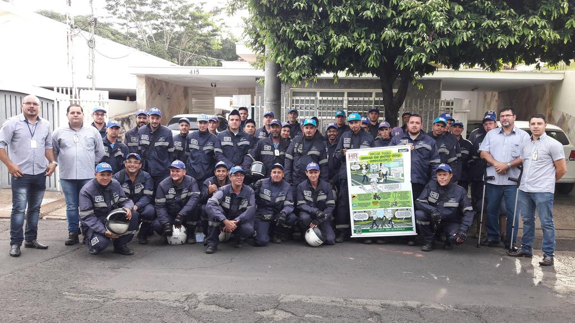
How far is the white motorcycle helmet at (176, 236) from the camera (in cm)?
671.5
